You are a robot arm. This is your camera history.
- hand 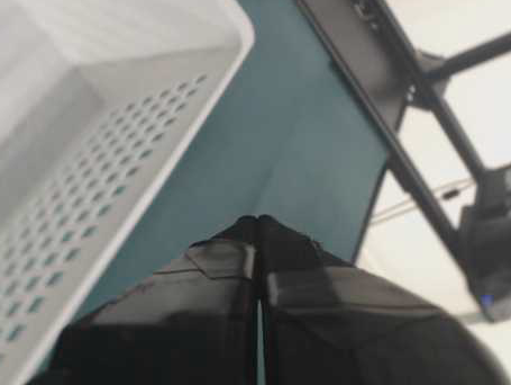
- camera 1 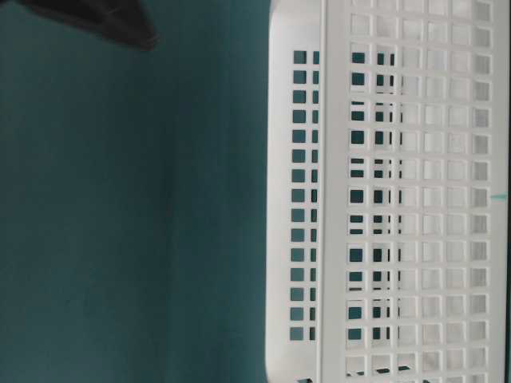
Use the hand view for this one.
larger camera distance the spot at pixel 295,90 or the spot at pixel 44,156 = spot at pixel 295,90
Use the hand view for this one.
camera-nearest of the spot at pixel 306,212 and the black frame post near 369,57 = spot at pixel 306,212
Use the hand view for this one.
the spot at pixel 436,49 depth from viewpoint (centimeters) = 135.5
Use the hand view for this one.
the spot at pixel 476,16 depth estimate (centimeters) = 129.6
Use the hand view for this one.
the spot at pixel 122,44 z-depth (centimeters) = 48.9
